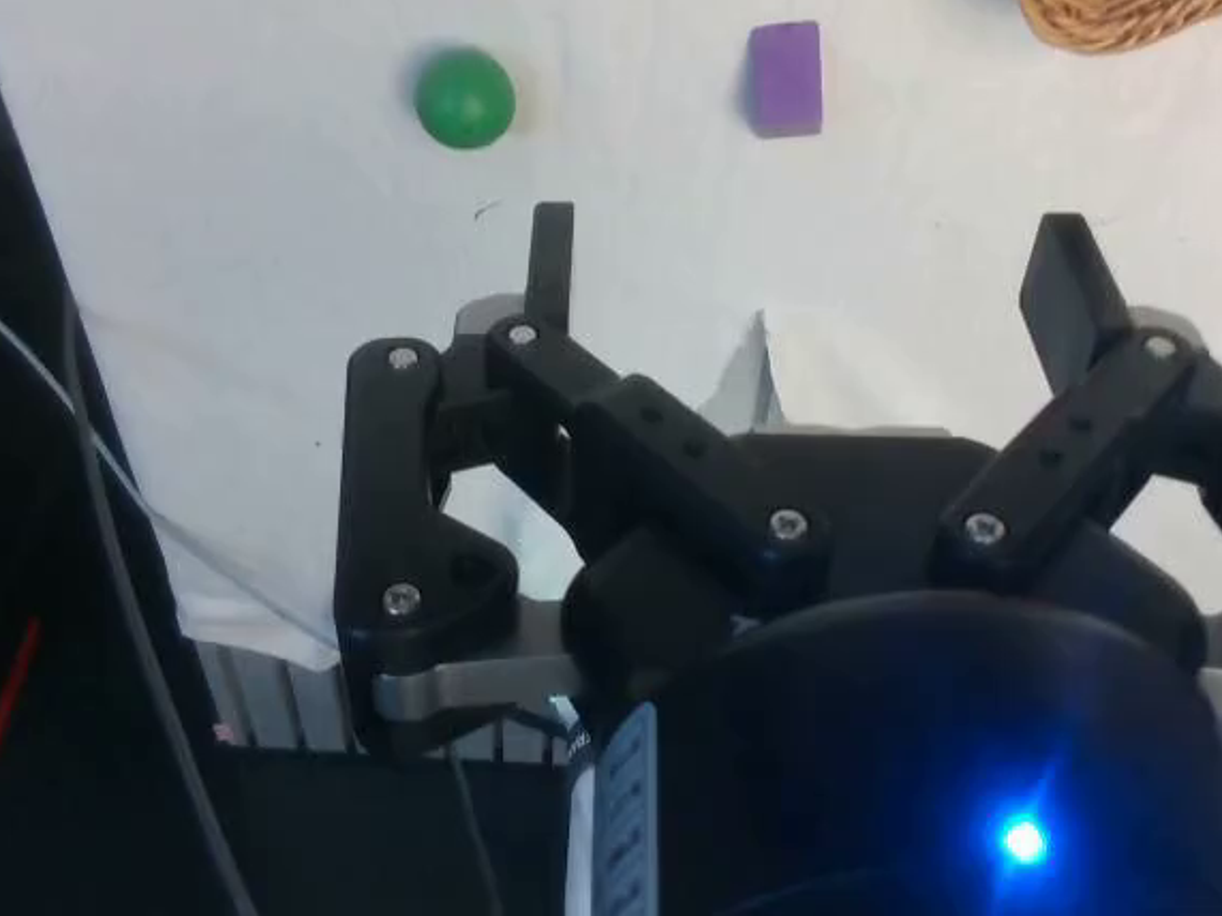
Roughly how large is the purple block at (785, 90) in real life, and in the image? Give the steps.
Actual span ≈ 4.7 cm
Edges: (782, 25), (788, 136)
Apparent span = √((788 - 782)² + (136 - 25)²) = 111 px
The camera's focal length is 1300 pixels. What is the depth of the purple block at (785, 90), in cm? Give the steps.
Depth = focal length · actual span / apparent span = 1300 · 4.7 / 111 = 55.0 cm
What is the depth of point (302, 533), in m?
0.850
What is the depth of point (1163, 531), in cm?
79.8
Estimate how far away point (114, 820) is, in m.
1.118
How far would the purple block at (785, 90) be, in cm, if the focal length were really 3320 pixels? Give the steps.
Depth = focal length · actual span / apparent span = 3320 · 4.7 / 111 = 140.6 cm
